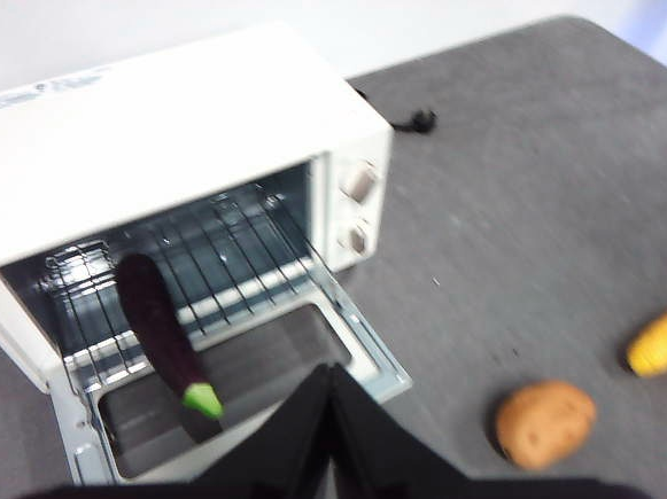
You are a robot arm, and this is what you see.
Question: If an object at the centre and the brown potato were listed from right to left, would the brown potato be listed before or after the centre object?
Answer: Before

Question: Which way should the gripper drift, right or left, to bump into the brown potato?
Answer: Right

